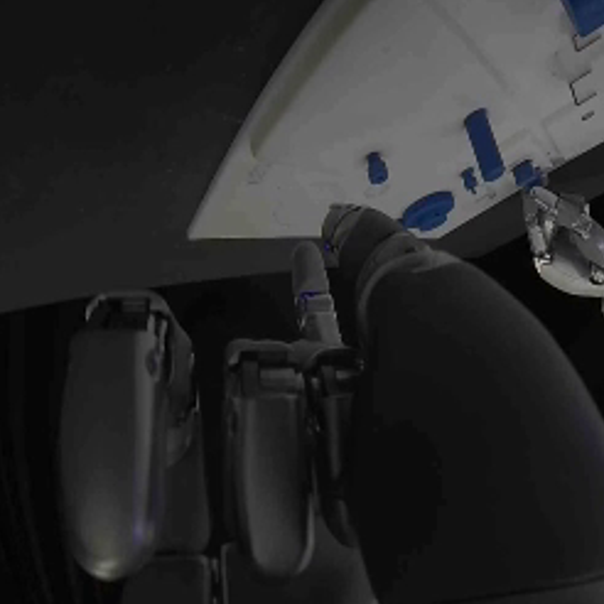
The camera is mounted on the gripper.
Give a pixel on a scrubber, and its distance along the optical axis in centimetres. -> no scrubber in this image
